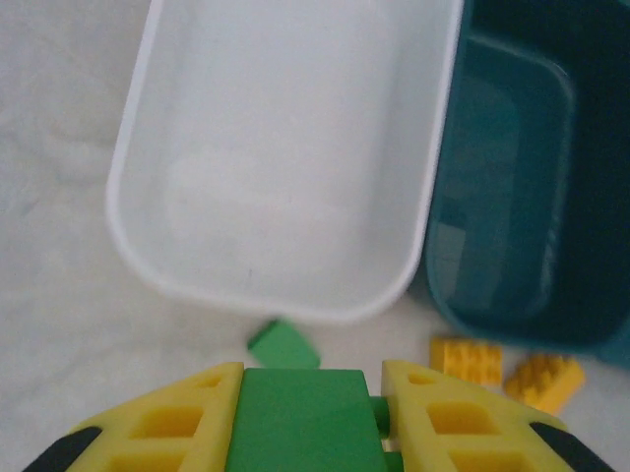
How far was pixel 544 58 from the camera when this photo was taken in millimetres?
311

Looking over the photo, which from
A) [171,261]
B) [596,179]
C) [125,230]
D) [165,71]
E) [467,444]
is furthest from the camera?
[596,179]

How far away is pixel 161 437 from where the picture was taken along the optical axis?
6.7cm

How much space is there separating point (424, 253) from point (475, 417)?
0.521 ft

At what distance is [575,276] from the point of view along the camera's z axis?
0.293 meters

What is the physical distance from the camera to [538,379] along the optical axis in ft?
0.925

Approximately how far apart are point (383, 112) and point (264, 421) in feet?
0.813

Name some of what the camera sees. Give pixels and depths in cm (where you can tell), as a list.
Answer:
- green brick (305, 428): 6.7 cm
- white tub (261, 298)

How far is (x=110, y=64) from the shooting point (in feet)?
0.784

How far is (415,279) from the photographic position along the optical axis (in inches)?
9.52

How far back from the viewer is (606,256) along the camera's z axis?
0.904 ft

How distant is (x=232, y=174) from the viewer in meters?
0.253

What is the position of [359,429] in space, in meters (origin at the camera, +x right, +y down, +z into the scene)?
(0.009, 0.034, 0.067)

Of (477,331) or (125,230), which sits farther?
(477,331)

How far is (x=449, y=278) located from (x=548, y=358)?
0.099 m

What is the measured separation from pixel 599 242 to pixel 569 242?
2.3 cm

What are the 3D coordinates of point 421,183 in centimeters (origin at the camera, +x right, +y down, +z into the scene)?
(6.4, -3.1, 21.9)

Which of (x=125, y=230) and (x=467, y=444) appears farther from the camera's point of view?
(x=125, y=230)
